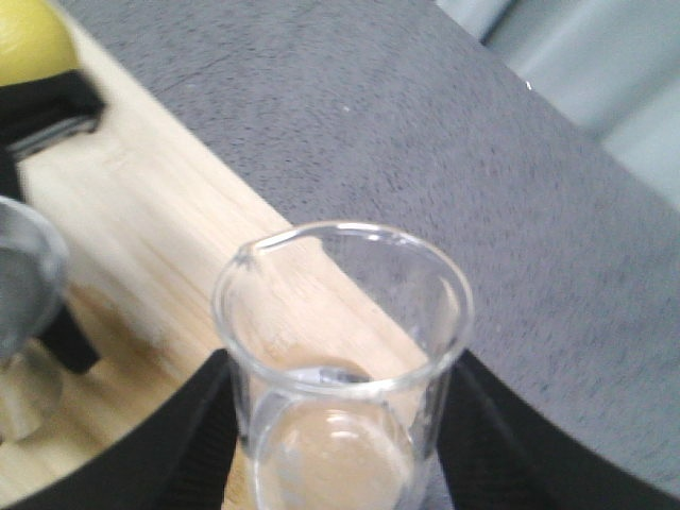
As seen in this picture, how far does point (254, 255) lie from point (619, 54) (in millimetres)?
464

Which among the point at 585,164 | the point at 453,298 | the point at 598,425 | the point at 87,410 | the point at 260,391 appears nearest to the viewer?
the point at 260,391

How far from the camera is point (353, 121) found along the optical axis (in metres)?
0.406

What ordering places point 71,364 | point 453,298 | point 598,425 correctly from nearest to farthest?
point 453,298, point 71,364, point 598,425

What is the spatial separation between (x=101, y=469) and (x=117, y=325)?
209 millimetres

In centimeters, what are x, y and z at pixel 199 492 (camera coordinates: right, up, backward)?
(-2.3, -3.9, -8.2)

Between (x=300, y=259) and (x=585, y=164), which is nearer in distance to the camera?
(x=300, y=259)

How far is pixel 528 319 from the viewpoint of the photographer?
379 millimetres

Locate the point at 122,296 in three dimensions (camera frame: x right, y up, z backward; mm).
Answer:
(-114, -27, -270)

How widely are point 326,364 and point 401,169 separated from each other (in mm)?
301

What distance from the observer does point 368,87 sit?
16.87 inches

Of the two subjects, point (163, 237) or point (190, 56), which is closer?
point (163, 237)

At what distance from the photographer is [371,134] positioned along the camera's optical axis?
40.7cm

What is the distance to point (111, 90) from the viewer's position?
32.0cm

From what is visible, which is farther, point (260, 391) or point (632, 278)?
point (632, 278)

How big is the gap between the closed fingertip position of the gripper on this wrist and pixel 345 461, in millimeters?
19

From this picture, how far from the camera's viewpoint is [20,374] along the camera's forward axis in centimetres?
16.9

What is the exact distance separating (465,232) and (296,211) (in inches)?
5.25

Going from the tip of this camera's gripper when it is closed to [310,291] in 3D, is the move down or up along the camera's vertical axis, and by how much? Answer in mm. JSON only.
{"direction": "up", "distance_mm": 20}

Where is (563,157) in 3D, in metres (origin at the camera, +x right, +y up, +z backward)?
(0.200, 0.078, -0.476)

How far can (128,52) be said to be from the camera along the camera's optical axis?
35.9cm

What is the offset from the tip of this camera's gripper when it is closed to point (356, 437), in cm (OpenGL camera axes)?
(0.2, -1.4, -0.7)

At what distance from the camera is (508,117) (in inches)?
18.68

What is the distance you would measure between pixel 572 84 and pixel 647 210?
5.34 inches

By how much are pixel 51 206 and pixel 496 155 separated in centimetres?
33.6

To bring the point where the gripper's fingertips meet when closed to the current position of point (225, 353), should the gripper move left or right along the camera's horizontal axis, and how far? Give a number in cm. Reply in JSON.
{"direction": "left", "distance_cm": 2.5}

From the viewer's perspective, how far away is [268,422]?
0.383 feet
